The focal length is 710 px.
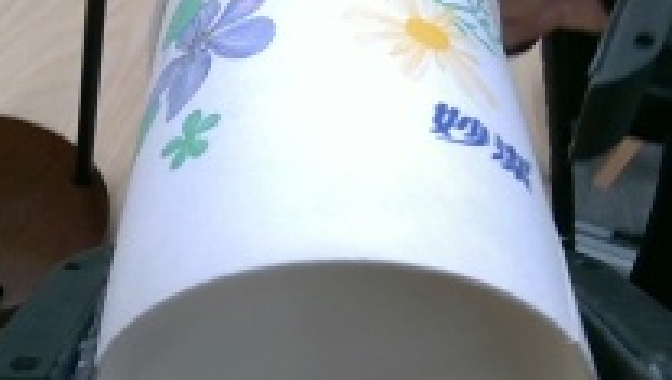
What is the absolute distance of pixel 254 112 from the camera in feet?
0.23

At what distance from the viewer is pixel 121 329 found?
0.06 m

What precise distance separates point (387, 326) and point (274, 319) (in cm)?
1.0

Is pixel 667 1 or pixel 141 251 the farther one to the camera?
pixel 667 1

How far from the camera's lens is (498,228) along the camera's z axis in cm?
6.5

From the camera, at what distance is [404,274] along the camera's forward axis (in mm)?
58

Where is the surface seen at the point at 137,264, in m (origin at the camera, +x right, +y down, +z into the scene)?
(-0.019, 0.007, 0.064)

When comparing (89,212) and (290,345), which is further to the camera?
(89,212)

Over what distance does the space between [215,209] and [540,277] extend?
2.9cm

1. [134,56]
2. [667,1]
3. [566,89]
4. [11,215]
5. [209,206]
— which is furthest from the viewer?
[566,89]

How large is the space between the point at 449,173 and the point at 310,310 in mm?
18

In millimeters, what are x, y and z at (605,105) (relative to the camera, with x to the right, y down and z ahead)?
(44, -13, 122)

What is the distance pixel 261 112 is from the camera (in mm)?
69

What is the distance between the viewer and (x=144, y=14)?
39.3 cm

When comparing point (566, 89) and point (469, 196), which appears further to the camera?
point (566, 89)

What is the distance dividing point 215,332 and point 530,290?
0.03 m

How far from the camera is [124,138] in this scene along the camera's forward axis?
312 mm

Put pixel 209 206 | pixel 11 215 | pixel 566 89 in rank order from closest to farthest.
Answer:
pixel 209 206 → pixel 11 215 → pixel 566 89

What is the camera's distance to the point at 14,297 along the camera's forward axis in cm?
22.1

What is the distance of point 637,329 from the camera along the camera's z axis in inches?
2.91

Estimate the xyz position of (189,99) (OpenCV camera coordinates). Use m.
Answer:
(-0.016, -0.010, 0.075)

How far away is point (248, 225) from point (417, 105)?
21 millimetres

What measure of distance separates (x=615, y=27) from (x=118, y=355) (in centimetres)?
9.9
